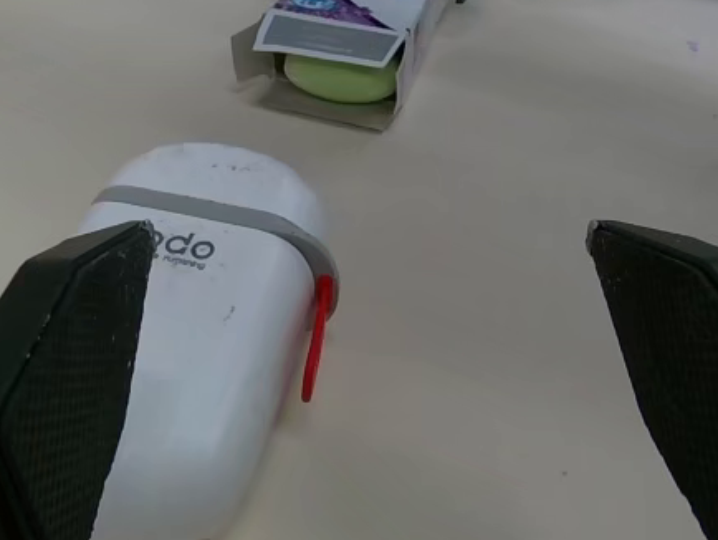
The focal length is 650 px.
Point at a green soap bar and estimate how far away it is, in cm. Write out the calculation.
Location: (341, 80)
Edges: (288, 77), (393, 81)
Apparent size = sqrt((393 - 288)**2 + (81 - 77)**2) = 105 px
Physical size ~ 4.6 cm
Depth = focal length * physical size / apparent size = 650 * 4.6 / 105 = 28.5 cm
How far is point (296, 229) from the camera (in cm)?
17.6
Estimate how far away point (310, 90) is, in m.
0.280
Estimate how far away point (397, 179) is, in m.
0.253
